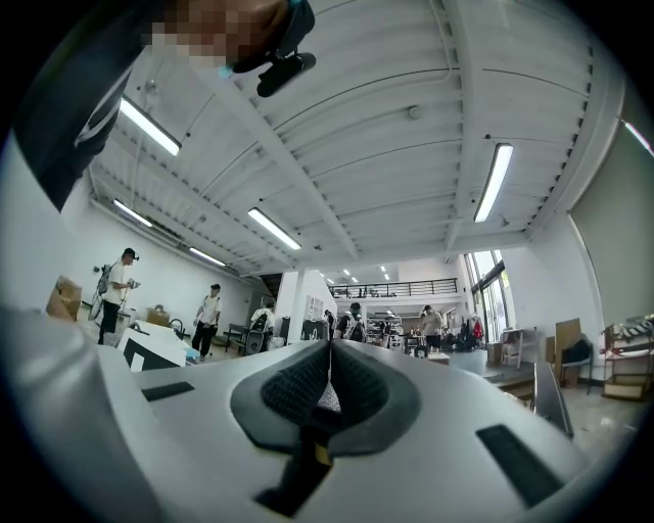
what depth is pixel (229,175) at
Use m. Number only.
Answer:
1.857
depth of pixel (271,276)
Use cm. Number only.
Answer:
474.5
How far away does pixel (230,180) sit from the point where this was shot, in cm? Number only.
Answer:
194.6
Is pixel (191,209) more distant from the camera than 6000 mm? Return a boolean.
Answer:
False
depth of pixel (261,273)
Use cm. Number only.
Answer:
446.8
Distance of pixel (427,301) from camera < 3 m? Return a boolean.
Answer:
False
